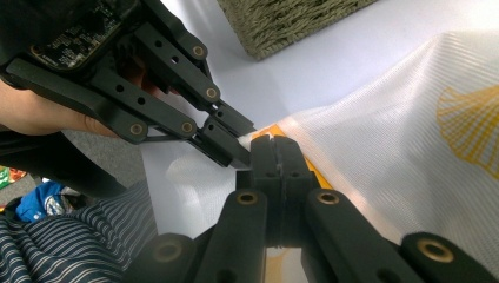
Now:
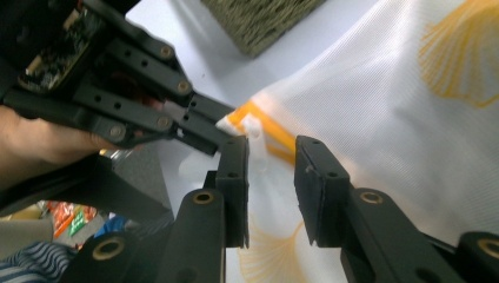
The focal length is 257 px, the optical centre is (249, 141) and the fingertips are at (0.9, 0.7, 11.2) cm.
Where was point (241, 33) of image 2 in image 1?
[254, 35]
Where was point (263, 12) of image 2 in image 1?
[280, 19]
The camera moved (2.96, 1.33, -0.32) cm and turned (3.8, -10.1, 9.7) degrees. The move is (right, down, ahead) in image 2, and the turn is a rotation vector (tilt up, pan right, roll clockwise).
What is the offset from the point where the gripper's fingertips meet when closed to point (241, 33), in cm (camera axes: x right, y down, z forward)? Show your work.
Same point in image 1: (254, 35)
Lens distortion: small
Without the rotation = (254, 35) rotated by (-3.8, 10.1, -9.7) degrees = (283, 50)
Shift in x = 283 - 241 = 42 px
Pixels from centre = 283 - 249 = 34 px
Depth = (focal length * move right - pixels from centre * move ahead) / shift = (257 * 2.96 - 34 * (-0.32)) / 42 = (760.72 - (-10.88)) / 42 = 771.6 / 42 = 18.4 cm
Right of the camera = (x - centre x) * depth / focal length = (241 - 249) * 18.4 / 257 = -0.6 cm
Down from the camera = (y - centre y) * depth / focal length = (33 - 141) * 18.4 / 257 = -7.7 cm
Offset = (right, down, depth) - fingertips = (-0.6, -7.7, 18.4) - (0.9, 0.7, 11.2) = (-1.5, -8.4, 7.2) cm
Would closing now pinch that exact spot? no
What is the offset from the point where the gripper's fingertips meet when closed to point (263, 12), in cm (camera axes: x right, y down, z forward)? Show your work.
Same point in image 1: (280, 19)
Lens distortion: small
Without the rotation = (280, 19) rotated by (-3.8, 10.1, -9.7) degrees = (306, 29)
Shift in x = 306 - 263 = 43 px
Pixels from centre = 306 - 249 = 57 px
Depth = (focal length * move right - pixels from centre * move ahead) / shift = (257 * 2.96 - 57 * (-0.32)) / 43 = (760.72 - (-18.24)) / 43 = 778.96 / 43 = 18.1 cm
Right of the camera = (x - centre x) * depth / focal length = (263 - 249) * 18.1 / 257 = 1.0 cm
Down from the camera = (y - centre y) * depth / focal length = (12 - 141) * 18.1 / 257 = -9.1 cm
Offset = (right, down, depth) - fingertips = (1.0, -9.1, 18.1) - (0.9, 0.7, 11.2) = (0.1, -9.8, 6.9) cm
Would closing now pinch that exact spot? no
